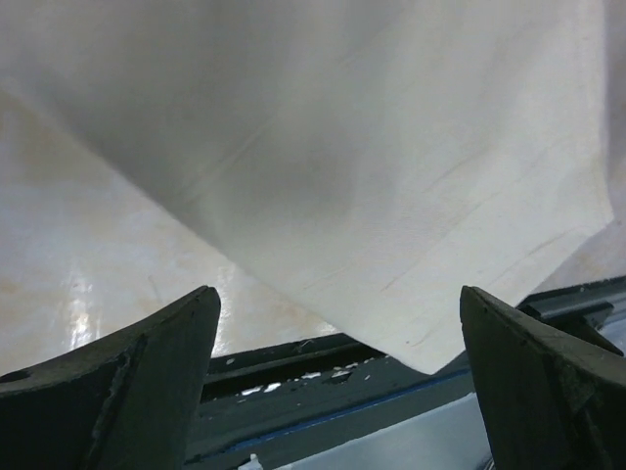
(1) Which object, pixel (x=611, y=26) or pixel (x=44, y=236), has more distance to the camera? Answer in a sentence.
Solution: Pixel (x=611, y=26) is further.
